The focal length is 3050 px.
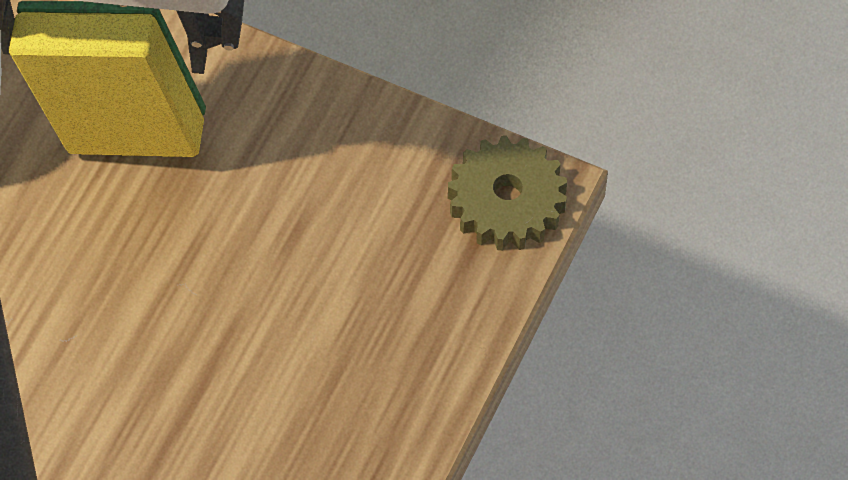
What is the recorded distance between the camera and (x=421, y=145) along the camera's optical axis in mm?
1533

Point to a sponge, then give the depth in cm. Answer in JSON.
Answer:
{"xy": [108, 78], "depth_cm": 143.9}

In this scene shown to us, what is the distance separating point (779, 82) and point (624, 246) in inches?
7.25

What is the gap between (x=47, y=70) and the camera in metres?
1.439

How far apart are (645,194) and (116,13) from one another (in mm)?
860

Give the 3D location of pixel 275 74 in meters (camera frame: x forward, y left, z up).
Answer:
(1.552, 0.075, 0.084)

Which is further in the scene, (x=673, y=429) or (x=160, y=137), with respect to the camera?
(x=673, y=429)

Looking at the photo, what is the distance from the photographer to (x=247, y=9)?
7.557ft

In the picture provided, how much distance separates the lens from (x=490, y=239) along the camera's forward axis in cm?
150.6

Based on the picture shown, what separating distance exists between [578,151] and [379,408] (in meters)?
0.809

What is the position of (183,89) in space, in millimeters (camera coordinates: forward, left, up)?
(1475, 116, 73)

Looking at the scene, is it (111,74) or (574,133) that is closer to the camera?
(111,74)

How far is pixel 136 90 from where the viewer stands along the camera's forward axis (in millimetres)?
1447

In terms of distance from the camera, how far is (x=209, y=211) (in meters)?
1.513

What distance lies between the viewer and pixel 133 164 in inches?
60.08

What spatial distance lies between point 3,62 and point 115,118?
4.16 inches

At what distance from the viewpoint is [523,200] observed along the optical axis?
150.4 cm

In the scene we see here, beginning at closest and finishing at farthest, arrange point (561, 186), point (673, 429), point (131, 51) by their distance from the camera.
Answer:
1. point (131, 51)
2. point (561, 186)
3. point (673, 429)
